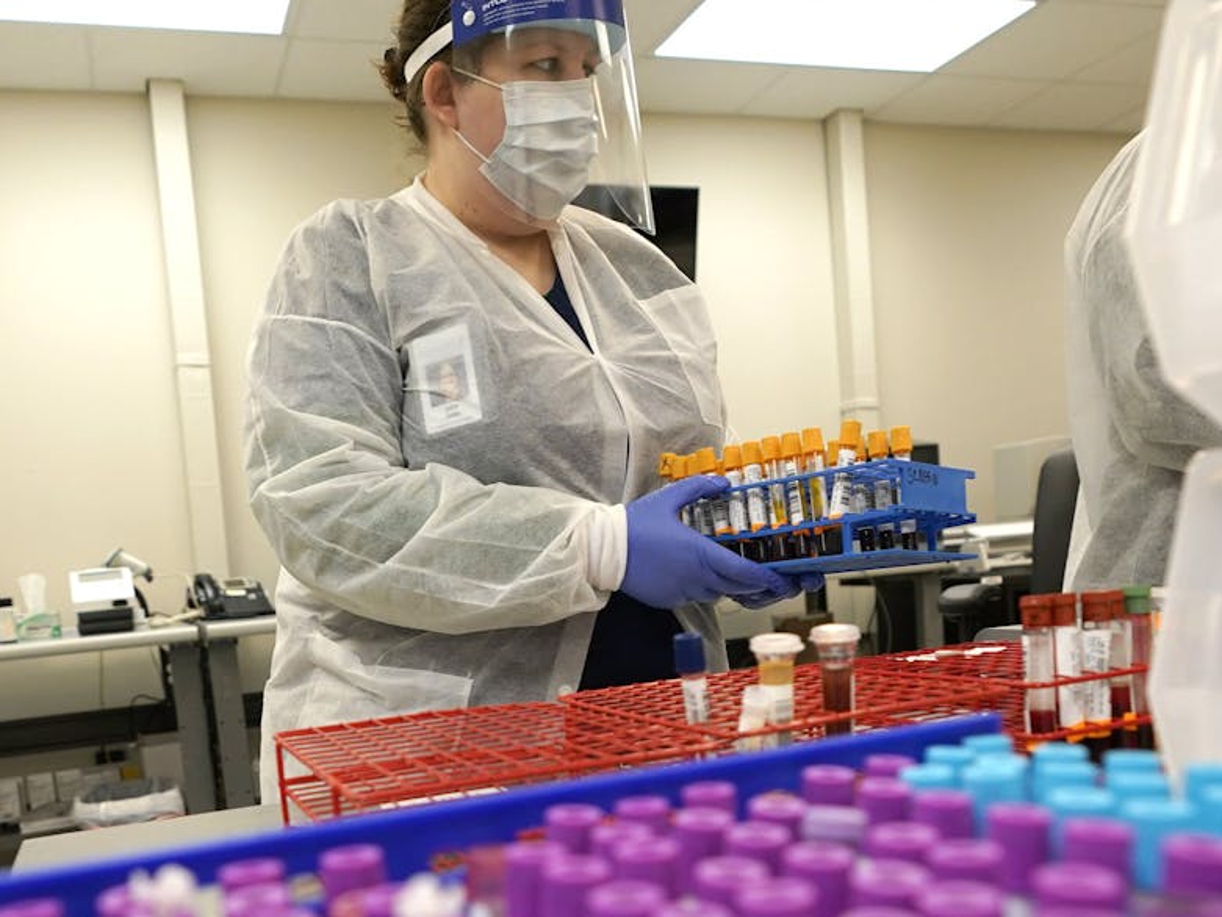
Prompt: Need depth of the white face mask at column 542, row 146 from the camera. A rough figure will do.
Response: 1.3 m

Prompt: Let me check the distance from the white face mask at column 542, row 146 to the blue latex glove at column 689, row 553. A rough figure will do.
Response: 0.5 m

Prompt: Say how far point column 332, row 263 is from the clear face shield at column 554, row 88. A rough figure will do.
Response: 0.3 m

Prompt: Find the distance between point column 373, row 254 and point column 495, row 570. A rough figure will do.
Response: 0.4 m

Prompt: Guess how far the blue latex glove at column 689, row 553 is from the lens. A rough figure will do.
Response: 1.2 m

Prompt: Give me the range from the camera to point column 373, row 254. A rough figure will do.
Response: 1.3 m

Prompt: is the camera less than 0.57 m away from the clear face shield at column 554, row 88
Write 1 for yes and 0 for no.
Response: 0

